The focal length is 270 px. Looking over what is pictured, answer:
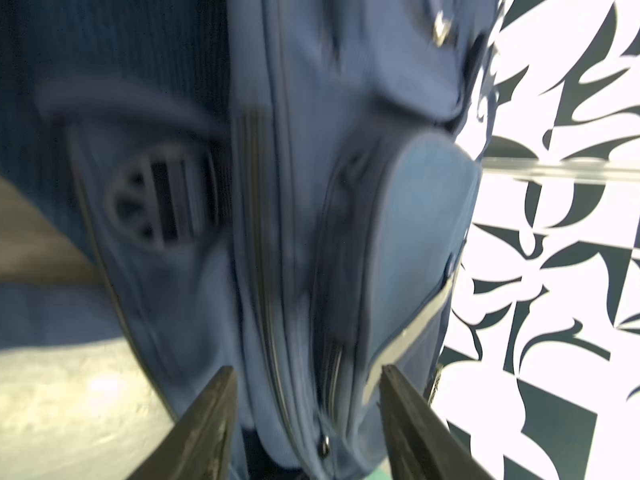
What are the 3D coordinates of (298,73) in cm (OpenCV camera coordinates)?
(-0.7, -4.8, 8.1)

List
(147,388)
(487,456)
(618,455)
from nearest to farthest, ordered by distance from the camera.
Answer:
(147,388) < (618,455) < (487,456)

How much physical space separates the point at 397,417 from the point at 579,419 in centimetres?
80.2

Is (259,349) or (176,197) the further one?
(259,349)

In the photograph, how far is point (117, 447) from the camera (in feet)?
0.417

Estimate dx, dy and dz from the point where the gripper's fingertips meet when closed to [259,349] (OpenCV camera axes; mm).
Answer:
(-19, -5, 16)

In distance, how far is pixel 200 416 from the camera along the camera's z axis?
69 mm

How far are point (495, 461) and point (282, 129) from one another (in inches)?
35.03

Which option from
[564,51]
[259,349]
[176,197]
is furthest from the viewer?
[564,51]

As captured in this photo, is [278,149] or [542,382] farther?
[542,382]

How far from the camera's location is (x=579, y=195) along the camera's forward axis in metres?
0.671

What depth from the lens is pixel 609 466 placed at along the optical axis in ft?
1.906

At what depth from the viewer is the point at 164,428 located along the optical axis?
0.145 m

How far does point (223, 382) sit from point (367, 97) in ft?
0.353

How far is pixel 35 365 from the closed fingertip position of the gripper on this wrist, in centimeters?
10.3

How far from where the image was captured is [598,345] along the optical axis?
24.17 inches

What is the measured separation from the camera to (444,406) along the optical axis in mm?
744

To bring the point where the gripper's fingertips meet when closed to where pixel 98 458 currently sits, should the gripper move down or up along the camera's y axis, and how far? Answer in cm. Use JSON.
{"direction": "down", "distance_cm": 4.8}

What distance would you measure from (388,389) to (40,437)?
13.8cm

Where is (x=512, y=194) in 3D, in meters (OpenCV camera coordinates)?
(0.506, -0.115, 0.743)

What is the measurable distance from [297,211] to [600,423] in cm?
84.2

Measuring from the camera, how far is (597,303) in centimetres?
62.5

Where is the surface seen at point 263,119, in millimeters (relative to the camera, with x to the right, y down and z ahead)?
(-17, -35, 81)

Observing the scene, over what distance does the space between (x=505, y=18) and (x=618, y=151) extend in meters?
0.434

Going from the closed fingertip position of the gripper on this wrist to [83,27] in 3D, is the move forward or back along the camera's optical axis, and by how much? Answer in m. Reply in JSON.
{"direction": "back", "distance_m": 0.032}

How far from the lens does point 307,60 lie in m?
0.082
